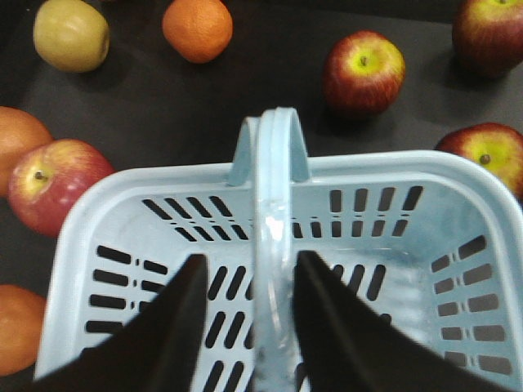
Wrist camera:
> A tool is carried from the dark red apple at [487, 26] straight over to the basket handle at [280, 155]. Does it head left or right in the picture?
left
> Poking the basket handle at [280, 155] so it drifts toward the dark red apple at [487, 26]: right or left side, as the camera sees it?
left
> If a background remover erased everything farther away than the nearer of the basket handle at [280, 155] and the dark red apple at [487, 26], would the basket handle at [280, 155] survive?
yes
